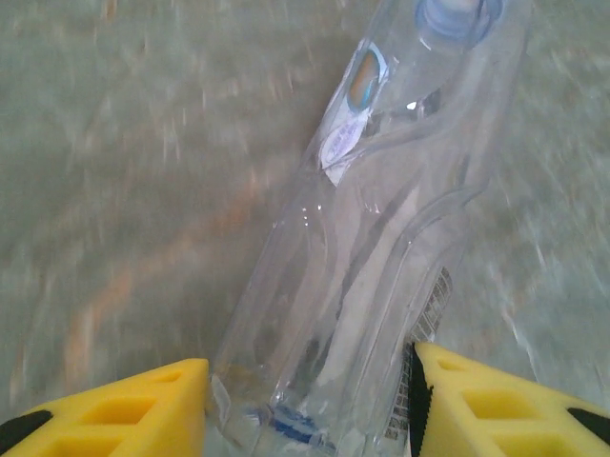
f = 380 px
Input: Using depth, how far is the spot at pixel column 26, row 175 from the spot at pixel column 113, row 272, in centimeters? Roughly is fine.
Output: ~4 centimeters
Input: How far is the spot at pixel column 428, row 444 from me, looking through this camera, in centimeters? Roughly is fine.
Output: ~7 centimeters
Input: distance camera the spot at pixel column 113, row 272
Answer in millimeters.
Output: ~118 millimeters
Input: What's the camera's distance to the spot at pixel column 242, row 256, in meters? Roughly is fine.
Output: ~0.13 meters
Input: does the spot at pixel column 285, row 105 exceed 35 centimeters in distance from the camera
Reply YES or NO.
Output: NO
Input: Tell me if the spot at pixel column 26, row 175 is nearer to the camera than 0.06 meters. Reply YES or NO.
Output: NO
